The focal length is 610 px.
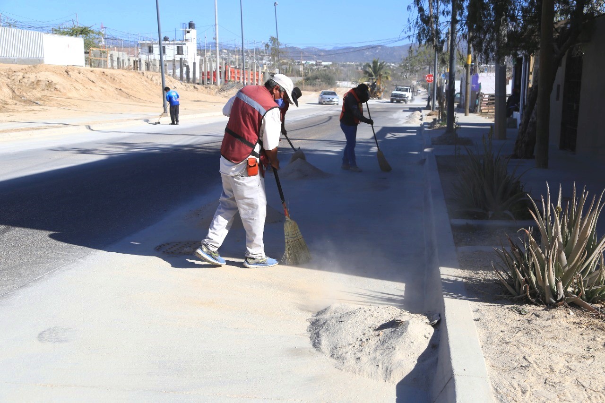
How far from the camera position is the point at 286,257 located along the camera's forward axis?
5922 millimetres

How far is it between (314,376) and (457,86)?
238ft

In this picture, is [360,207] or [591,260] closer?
[591,260]

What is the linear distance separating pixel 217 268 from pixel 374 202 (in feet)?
12.4

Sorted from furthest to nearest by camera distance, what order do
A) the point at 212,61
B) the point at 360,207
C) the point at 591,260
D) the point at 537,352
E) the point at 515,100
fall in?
the point at 212,61 > the point at 515,100 > the point at 360,207 > the point at 591,260 > the point at 537,352

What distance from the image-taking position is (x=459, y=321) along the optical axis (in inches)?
151

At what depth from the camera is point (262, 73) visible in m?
74.1

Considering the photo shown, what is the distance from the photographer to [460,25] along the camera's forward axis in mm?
13633

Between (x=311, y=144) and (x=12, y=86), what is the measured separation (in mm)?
23851

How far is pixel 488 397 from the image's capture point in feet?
9.62

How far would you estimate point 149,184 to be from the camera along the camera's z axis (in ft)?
33.7

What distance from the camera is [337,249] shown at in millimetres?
6492

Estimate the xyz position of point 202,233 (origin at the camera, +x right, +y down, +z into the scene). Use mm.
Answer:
(-1150, 364, 7047)

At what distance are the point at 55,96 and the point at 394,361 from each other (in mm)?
36422

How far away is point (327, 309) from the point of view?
15.3ft

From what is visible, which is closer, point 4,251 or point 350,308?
point 350,308

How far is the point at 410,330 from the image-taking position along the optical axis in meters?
3.90

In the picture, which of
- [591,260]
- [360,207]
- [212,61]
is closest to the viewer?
[591,260]

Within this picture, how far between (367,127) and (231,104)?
65.9ft

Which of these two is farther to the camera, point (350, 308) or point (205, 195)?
point (205, 195)

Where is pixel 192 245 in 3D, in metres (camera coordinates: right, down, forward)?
(-1.15, 0.46, 6.40)

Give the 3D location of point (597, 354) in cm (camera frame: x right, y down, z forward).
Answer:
(165, 86, 344)

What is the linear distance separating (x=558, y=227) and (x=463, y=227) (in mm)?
2432
